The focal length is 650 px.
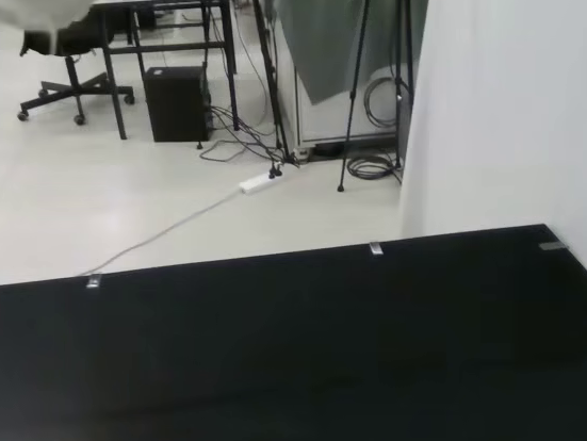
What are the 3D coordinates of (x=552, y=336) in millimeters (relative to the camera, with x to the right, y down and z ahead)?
(386, 173, 967)

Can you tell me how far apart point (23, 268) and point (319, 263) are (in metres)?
1.725

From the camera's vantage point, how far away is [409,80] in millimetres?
2671

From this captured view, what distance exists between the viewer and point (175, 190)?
2997 millimetres

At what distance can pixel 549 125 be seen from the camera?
1183 mm

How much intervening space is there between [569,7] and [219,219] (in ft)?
6.134

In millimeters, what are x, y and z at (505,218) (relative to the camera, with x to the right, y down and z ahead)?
(462, -3, 1410)

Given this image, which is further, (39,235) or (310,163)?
(310,163)

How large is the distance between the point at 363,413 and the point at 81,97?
12.000 ft

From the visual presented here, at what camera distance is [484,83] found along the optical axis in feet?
4.712

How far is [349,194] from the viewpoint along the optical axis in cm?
287.4

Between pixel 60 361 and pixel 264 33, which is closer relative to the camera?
pixel 60 361

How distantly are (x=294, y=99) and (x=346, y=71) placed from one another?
0.920 feet

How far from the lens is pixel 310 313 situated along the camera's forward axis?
104.0 centimetres

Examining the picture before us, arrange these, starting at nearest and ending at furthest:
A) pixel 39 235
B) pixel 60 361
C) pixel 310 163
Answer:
1. pixel 60 361
2. pixel 39 235
3. pixel 310 163

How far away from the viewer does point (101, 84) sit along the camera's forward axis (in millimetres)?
3897

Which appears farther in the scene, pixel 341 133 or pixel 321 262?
pixel 341 133

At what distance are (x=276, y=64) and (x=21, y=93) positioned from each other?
195.4cm

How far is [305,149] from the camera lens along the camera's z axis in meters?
3.150

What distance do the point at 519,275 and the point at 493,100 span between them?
462 millimetres

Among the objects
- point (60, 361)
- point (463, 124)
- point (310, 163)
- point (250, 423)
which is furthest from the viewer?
point (310, 163)

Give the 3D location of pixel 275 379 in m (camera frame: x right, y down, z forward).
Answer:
(-0.025, 0.224, 0.919)

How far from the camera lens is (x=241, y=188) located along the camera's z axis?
2956 millimetres
